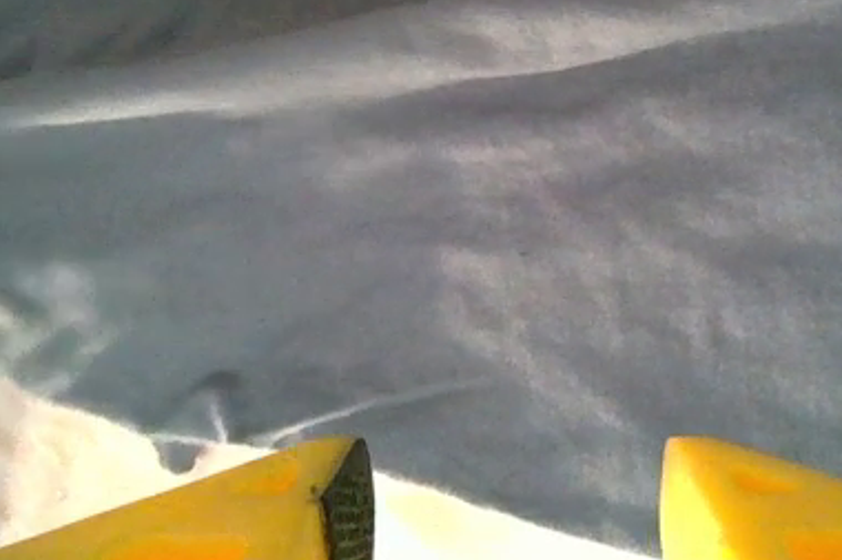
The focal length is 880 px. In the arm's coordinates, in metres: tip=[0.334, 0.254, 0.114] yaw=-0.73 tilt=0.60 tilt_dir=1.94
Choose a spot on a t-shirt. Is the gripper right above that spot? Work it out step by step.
T-shirt: pixel (577, 54)
Where the gripper would land: (770, 244)
Error right in the picture ≈ -0.044 m
Error up in the picture ≈ 0.037 m
Picture right, in the arm's axes = (cos(yaw), sin(yaw)) = (cos(-0.73), sin(-0.73)) = (0.745, -0.667)
Picture up, in the arm's axes = (-sin(yaw), cos(yaw)) = (0.667, 0.745)
Move = error right · picture right + error up · picture up = -0.044 · (0.745, -0.667) + 0.037 · (0.667, 0.745) = (-0.008, 0.057) m
New position = tip + move = (0.334, 0.254) + (-0.008, 0.057) = (0.326, 0.311) m
Length of the move = √((-0.008)² + 0.057²) = 0.058 m
Lined up (within 0.02 m)? 0.058 ≥ 0.02, so no
